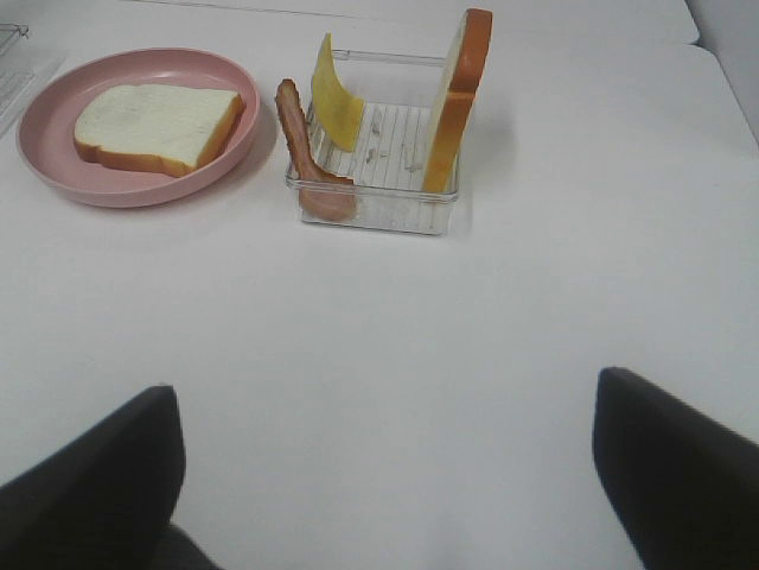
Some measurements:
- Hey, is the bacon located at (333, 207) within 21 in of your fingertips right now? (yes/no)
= yes
